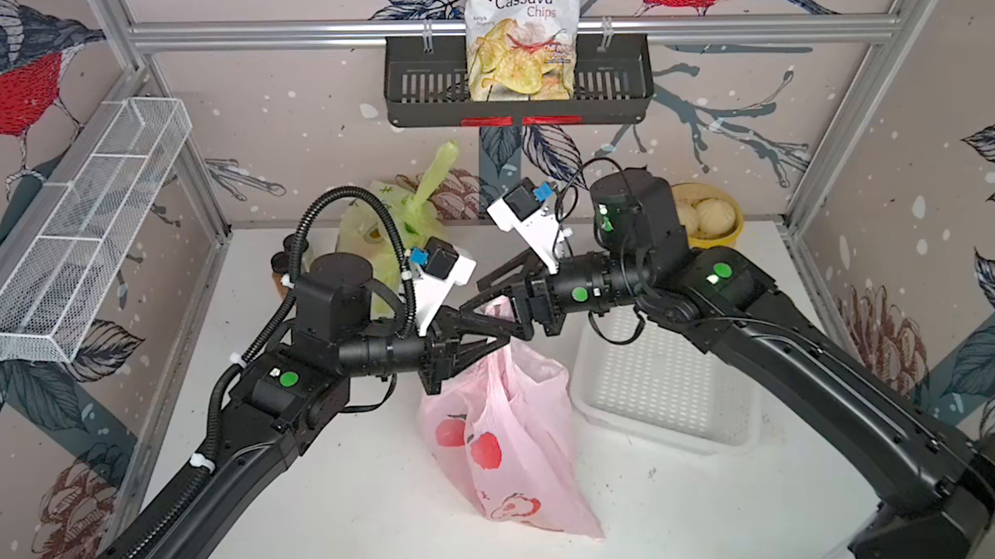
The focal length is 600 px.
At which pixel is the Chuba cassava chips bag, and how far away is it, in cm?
(520, 36), 86.6 cm
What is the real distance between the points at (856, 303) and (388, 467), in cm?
87.6
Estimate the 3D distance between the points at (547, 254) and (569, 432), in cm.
26.5
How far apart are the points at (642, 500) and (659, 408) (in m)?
0.153
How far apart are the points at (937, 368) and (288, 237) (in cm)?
106.6
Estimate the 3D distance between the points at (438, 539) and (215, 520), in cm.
40.1
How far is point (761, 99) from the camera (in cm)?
110.5
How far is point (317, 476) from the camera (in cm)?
89.6
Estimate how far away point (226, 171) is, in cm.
118.8
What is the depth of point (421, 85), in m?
0.955
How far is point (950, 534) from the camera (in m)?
0.400
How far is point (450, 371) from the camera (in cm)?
63.0
